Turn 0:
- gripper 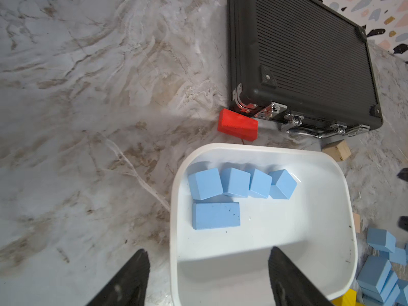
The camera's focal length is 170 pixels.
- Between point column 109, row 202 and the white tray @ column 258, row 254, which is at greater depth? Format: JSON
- {"answer": "white tray @ column 258, row 254"}
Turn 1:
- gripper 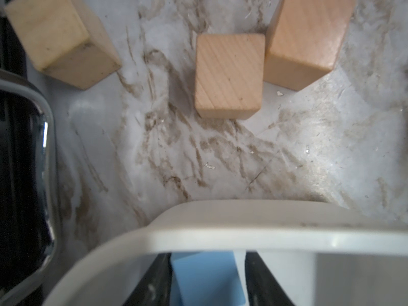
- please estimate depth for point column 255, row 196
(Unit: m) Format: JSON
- {"answer_m": 0.108}
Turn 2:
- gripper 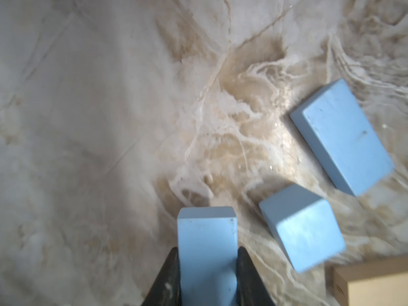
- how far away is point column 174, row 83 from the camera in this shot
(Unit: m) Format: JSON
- {"answer_m": 0.108}
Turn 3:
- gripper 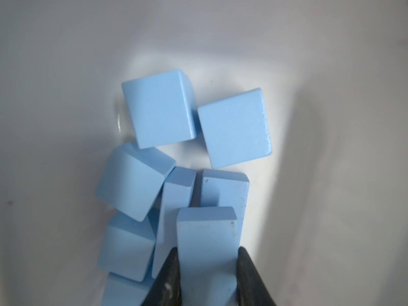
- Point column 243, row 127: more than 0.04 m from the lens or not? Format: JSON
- {"answer": true}
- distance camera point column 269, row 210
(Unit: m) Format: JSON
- {"answer_m": 0.118}
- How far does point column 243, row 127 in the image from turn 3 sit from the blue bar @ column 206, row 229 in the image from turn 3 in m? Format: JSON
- {"answer_m": 0.047}
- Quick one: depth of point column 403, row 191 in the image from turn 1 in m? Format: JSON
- {"answer_m": 0.101}
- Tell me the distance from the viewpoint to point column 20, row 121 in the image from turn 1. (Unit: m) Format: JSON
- {"answer_m": 0.093}
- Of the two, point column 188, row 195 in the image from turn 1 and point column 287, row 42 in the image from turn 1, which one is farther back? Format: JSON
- {"answer": "point column 188, row 195 in the image from turn 1"}
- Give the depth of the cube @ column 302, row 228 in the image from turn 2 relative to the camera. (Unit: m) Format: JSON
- {"answer_m": 0.085}
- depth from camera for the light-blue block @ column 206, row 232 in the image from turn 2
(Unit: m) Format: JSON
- {"answer_m": 0.075}
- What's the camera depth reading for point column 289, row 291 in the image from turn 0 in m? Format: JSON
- {"answer_m": 0.067}
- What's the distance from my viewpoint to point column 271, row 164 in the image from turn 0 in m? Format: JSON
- {"answer_m": 0.230}
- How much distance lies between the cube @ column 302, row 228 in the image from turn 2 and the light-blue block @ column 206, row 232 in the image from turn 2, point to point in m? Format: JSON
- {"answer_m": 0.050}
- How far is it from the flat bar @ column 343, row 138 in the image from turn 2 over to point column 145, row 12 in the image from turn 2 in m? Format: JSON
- {"answer_m": 0.133}
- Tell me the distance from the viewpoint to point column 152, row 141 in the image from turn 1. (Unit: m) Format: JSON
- {"answer_m": 0.111}
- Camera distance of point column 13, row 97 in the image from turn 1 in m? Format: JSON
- {"answer_m": 0.092}
